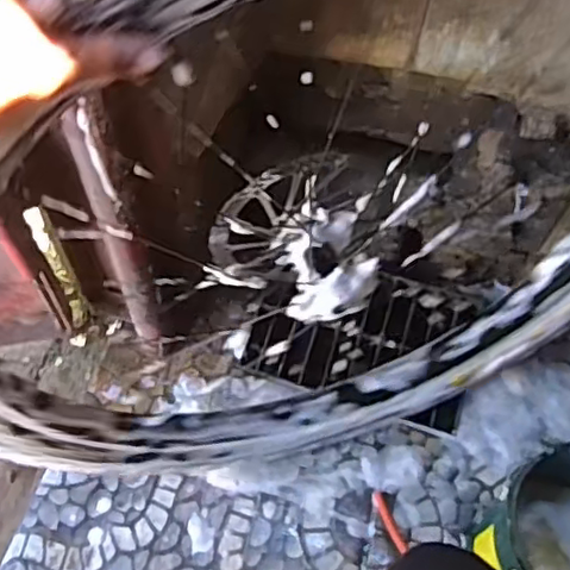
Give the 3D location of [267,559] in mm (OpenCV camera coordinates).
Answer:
(-24, 321, 863)

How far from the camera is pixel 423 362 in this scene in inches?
34.10

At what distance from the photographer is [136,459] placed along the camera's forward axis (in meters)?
0.800

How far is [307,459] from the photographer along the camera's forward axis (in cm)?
92.3

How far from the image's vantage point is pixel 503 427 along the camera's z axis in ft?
3.146

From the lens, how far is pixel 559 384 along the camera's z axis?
3.229 ft

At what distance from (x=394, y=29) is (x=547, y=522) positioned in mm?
566

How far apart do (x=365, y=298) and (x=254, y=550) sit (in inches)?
15.30

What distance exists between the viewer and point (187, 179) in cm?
75.4

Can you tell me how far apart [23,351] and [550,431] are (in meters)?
0.706

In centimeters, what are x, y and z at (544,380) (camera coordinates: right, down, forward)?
(34.0, 12.4, 98.7)

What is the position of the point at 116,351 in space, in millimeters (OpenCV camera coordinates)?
(-230, 89, 961)

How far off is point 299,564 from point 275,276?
0.375 m

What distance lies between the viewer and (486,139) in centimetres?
85.6

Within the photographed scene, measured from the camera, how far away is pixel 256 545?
34.21 inches

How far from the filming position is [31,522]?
2.805 feet
